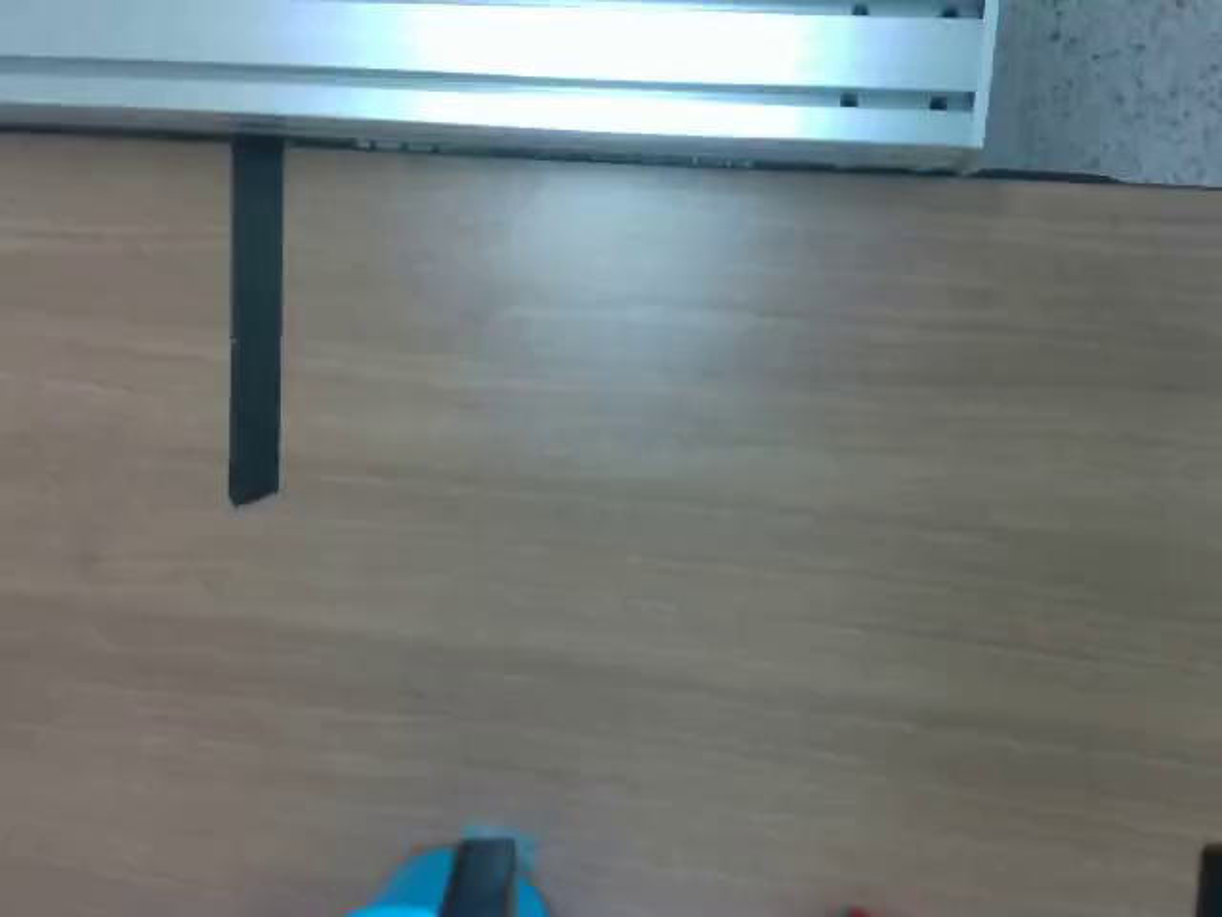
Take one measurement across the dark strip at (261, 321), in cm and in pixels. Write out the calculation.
Physical size ≈ 2.2 cm
Opposite edges: (232, 321), (282, 322)
Apparent size = √((282 − 232)² + (322 − 321)²) = 50 px
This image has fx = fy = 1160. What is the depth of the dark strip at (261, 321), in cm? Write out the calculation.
Depth = focal length × physical size / apparent size = 1160 × 2.2 / 50 = 51.0 cm
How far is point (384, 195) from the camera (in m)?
0.496
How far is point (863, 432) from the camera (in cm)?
47.4
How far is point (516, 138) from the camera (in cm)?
44.2
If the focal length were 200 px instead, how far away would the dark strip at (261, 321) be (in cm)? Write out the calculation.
Depth = focal length × physical size / apparent size = 200 × 2.2 / 50 = 8.8 cm
